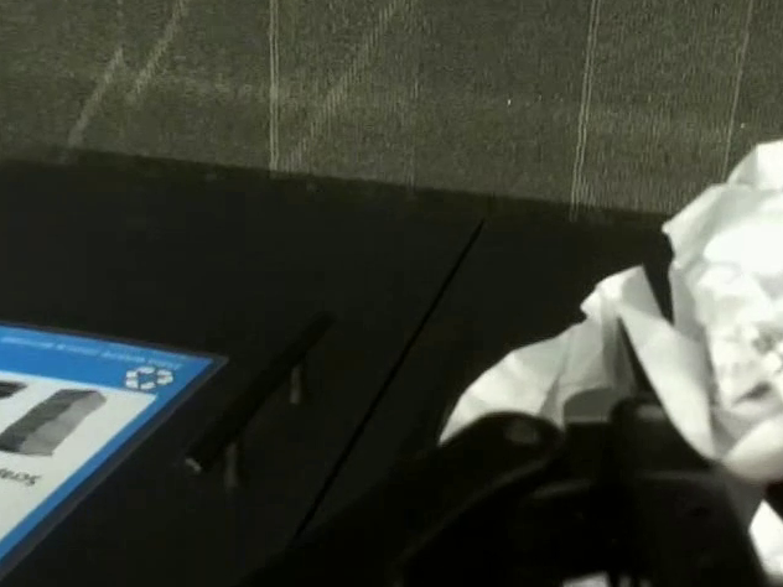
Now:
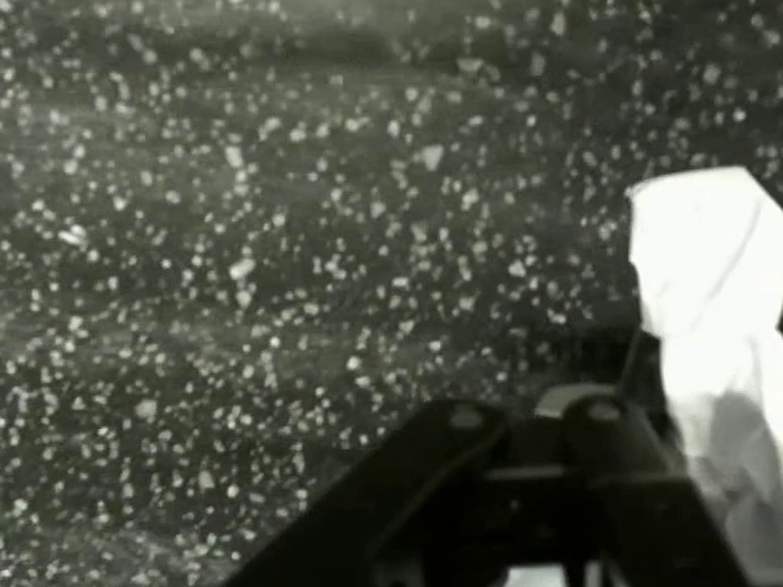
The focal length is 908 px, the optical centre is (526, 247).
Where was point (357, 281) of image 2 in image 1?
out of view
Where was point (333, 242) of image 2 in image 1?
out of view
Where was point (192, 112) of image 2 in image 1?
out of view
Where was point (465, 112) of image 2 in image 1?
out of view
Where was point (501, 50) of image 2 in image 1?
out of view
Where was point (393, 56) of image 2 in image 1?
out of view
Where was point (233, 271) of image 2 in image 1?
out of view
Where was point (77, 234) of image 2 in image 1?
out of view
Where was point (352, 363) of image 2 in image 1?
out of view
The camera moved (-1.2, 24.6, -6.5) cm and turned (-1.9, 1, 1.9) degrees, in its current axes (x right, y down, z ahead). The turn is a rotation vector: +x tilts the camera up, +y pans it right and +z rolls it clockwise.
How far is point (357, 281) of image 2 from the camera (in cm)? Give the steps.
Match in image 1: out of view, so can't triangulate
Estimated depth ≈ 17.4 cm
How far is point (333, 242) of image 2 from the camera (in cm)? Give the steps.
Match in image 1: out of view, so can't triangulate
Estimated depth ≈ 17.1 cm
